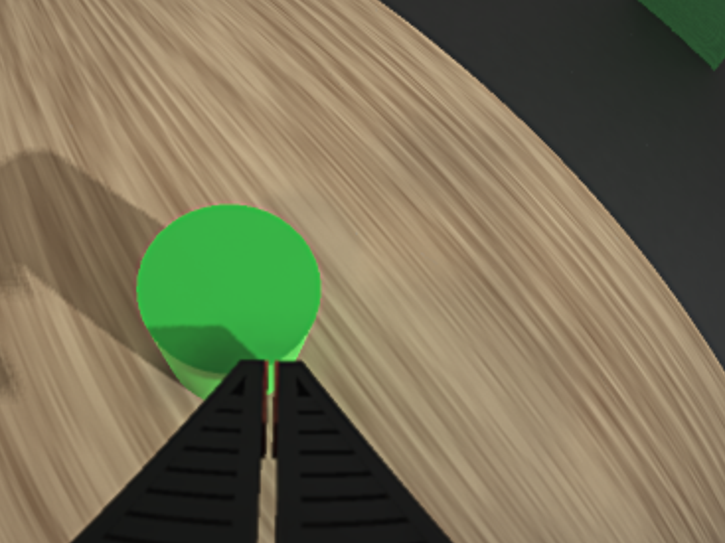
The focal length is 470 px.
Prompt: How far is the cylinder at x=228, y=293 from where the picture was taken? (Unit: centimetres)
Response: 10.1 centimetres.

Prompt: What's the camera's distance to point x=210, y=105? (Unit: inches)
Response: 7.2 inches.

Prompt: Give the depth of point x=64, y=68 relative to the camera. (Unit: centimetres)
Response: 17.5 centimetres.

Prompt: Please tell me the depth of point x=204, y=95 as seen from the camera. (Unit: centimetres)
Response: 18.5 centimetres.

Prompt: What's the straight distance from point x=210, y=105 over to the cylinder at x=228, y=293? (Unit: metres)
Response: 0.118 metres.

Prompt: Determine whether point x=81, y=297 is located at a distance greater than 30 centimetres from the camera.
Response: No.

